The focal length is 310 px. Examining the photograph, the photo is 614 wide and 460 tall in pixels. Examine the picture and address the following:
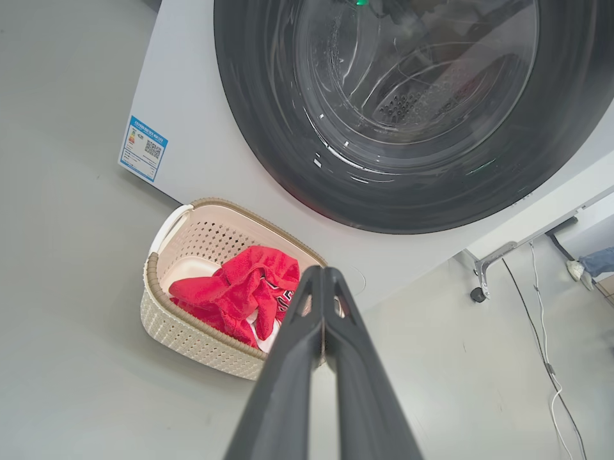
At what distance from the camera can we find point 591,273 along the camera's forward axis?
275.9cm

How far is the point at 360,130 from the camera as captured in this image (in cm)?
47.5

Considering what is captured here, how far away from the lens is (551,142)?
353 millimetres

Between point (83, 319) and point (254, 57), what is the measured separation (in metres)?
0.40

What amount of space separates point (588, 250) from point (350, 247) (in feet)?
11.47

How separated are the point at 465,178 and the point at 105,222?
0.55 metres

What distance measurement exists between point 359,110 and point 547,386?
133.5cm

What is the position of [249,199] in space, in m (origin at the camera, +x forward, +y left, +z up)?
(0.551, 0.097, 0.050)

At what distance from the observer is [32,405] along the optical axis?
341 mm

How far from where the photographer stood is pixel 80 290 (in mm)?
440

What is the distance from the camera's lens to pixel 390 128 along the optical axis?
46.7cm

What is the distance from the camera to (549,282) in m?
2.00

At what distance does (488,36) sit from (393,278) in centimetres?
40.8

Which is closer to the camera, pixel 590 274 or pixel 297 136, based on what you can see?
pixel 297 136

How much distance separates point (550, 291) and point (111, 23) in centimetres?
254.5

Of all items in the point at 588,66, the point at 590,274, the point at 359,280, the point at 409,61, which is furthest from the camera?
the point at 590,274

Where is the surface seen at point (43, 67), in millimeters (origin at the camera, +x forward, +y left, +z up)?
(640, 516, 320)

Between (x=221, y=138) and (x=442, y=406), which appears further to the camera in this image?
(x=442, y=406)

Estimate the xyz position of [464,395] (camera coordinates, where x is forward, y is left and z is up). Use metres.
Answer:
(0.782, -0.421, -0.445)

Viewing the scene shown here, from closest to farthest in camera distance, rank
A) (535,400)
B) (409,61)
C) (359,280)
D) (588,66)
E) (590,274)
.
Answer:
(588,66) < (409,61) < (359,280) < (535,400) < (590,274)

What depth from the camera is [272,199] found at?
54.1 centimetres

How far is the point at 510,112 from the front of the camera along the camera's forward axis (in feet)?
1.24

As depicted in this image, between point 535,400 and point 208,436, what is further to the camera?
point 535,400
